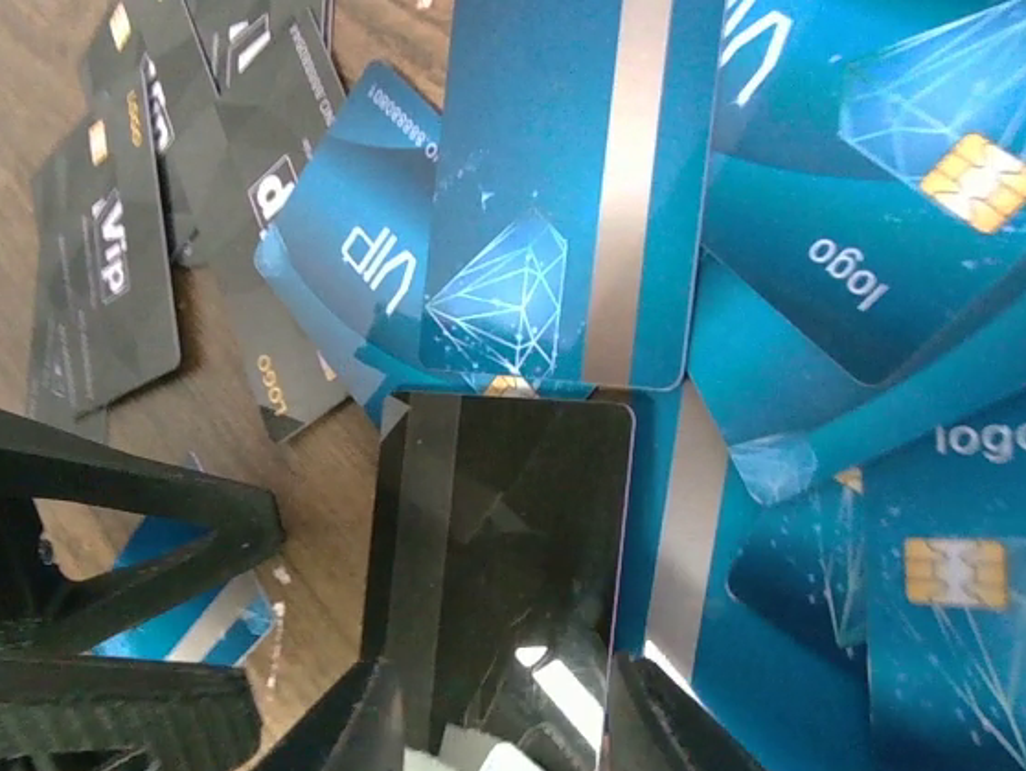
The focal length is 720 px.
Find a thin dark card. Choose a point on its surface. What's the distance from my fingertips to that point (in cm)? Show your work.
Where the fingertips would meet: pixel (504, 700), depth ~ 9.5 cm
Thin dark card: pixel (502, 492), depth ~ 12.7 cm
Forward = object depth - fingertip depth = 12.7 - 9.5 = 3.2 cm
Right of the fingertips ~ 0.0 cm
Down from the fingertips ~ -2.5 cm
Distance = sqrt(forward**2 + right**2 + down**2) = sqrt(3.2**2 + 0.0**2 + (-2.5)**2) = 4.1 cm
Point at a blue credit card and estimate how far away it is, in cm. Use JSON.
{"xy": [572, 161], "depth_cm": 12.1}
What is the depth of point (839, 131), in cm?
9.8
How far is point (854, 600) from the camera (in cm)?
9.8
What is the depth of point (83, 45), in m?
0.221
